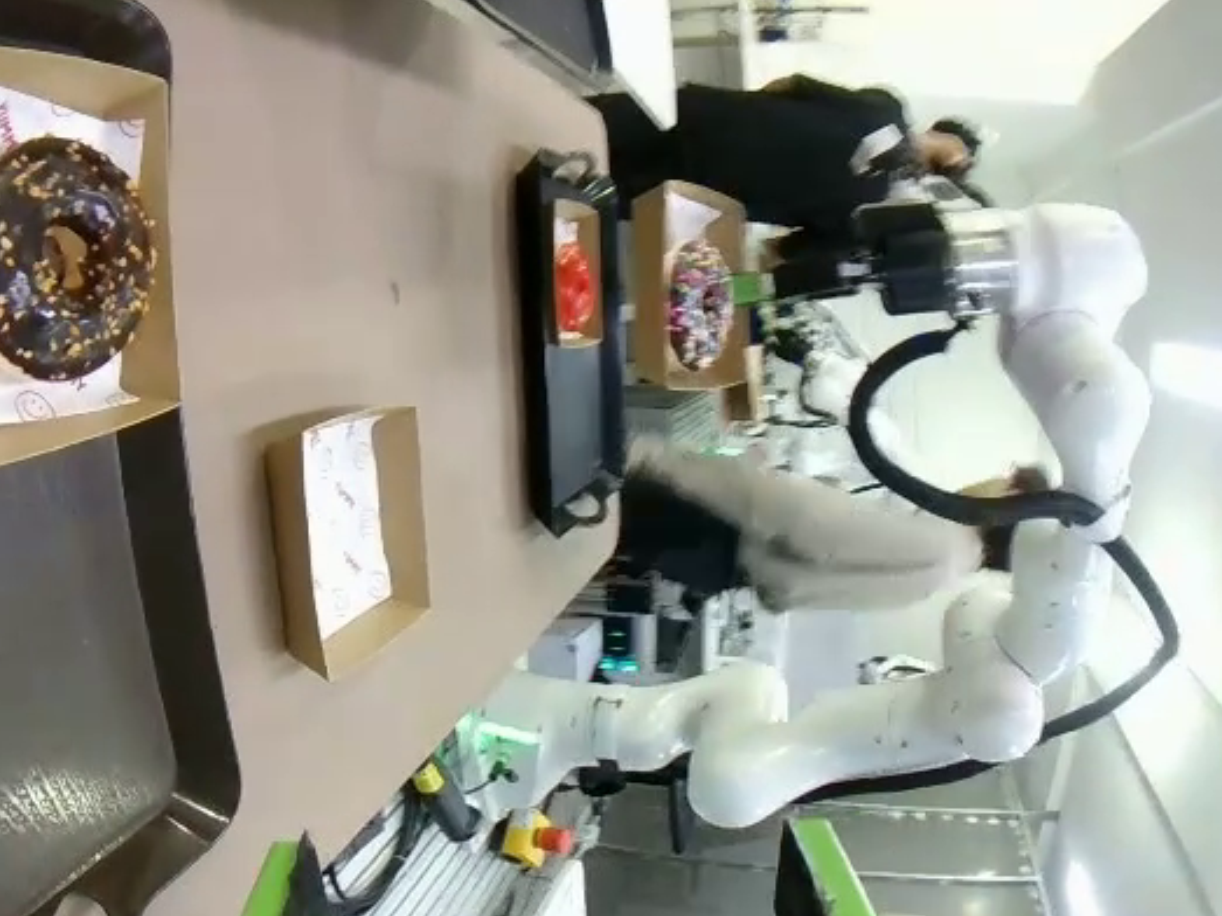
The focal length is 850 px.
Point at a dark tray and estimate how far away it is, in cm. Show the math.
Location: (575, 384)
Endpoints: (564, 156), (579, 523)
Size in the image = sqrt((579 - 564)^2 + (523 - 156)^2) = 367 px
True size ≈ 40.4 cm
Distance from the camera = focal length * true size / size in the image = 850 * 40.4 / 367 = 93.6 cm
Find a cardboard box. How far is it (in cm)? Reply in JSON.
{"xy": [372, 629], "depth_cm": 53.2}
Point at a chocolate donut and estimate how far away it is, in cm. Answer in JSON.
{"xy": [40, 314], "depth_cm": 24.0}
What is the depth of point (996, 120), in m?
3.566
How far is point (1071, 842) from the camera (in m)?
3.490
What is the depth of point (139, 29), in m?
0.272
